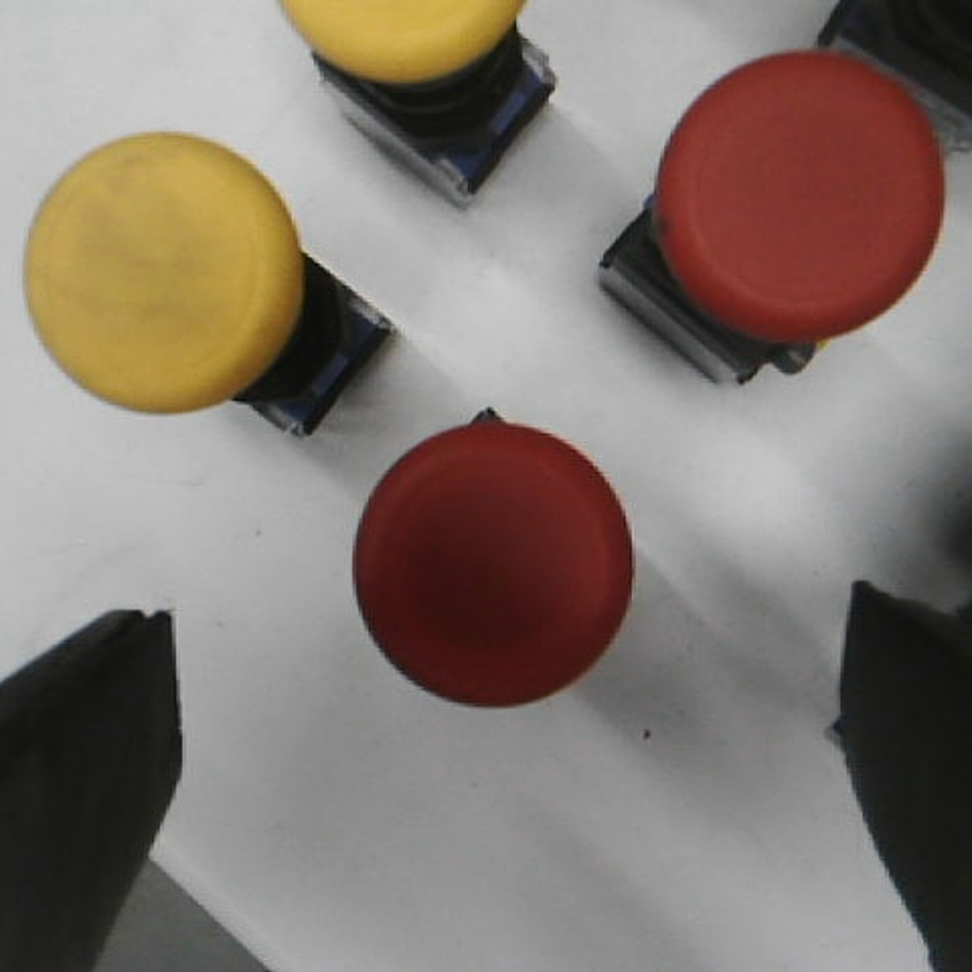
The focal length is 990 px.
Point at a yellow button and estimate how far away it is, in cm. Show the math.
Pixel: (163, 258)
Edge pixels: (65, 175), (261, 371)
Span in the image = √((261 − 65)² + (371 − 175)²) = 277 px
True span ≈ 3.7 cm
Distance from the camera = focal length × true span / span in the image = 990 × 3.7 / 277 = 13.2 cm
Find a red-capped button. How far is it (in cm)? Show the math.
Pixel: (800, 171)
Edge pixels: (696, 301), (905, 92)
Span in the image = √((905 − 696)² + (301 − 92)²) = 296 px
True span ≈ 3.8 cm
Distance from the camera = focal length × true span / span in the image = 990 × 3.8 / 296 = 12.7 cm
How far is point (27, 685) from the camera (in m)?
0.085
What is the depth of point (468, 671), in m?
0.133
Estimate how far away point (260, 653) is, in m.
0.208
